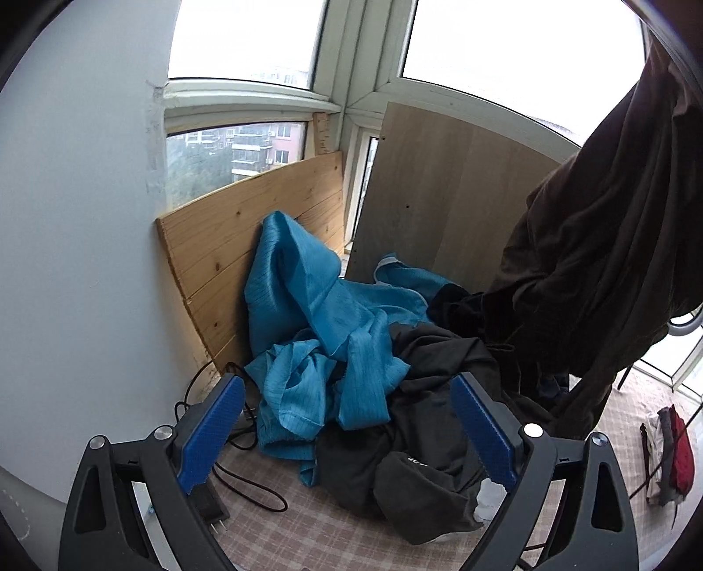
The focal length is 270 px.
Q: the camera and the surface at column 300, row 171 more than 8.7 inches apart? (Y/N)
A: Y
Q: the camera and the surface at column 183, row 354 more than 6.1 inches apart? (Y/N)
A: Y
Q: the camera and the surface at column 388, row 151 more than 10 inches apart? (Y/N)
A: Y
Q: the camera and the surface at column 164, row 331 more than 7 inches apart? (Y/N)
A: Y
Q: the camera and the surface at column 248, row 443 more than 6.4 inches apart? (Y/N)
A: Y
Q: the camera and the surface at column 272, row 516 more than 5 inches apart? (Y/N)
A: Y
